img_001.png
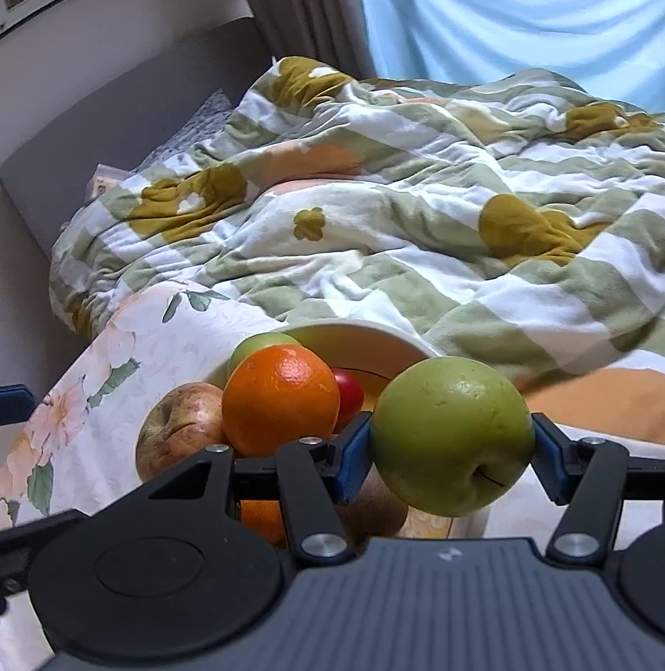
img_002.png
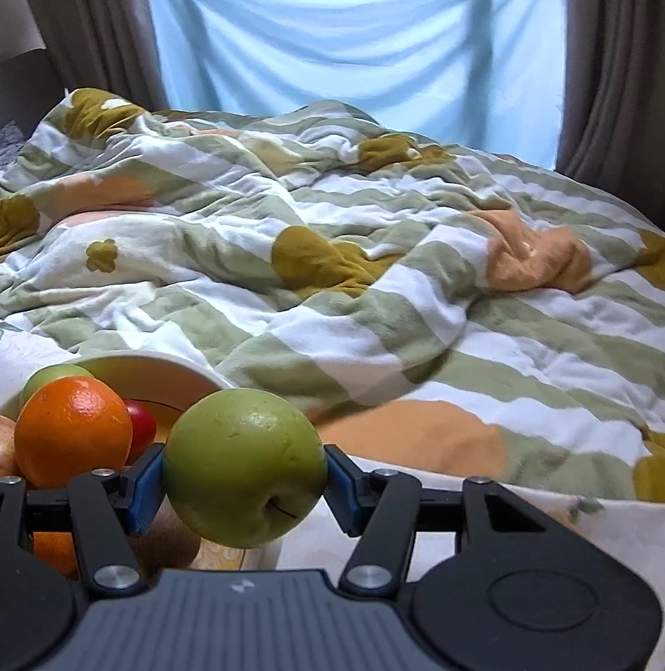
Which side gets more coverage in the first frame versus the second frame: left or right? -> left
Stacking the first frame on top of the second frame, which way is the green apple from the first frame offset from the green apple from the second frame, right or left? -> right
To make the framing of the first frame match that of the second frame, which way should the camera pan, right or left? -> right
